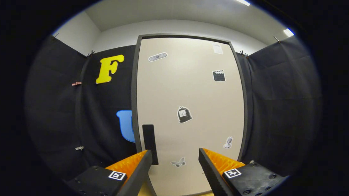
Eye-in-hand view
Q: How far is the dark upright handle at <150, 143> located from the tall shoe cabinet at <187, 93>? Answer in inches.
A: It's about 7.6 inches.
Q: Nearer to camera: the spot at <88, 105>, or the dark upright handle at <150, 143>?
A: The dark upright handle at <150, 143> is closer.
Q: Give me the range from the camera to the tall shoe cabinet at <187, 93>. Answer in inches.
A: The camera is 11.1 inches from the tall shoe cabinet at <187, 93>.
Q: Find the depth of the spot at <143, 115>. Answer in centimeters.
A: Looks like 26.7 centimeters.
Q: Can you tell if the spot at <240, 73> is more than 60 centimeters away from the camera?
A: No
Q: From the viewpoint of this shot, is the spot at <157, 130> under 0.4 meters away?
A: Yes
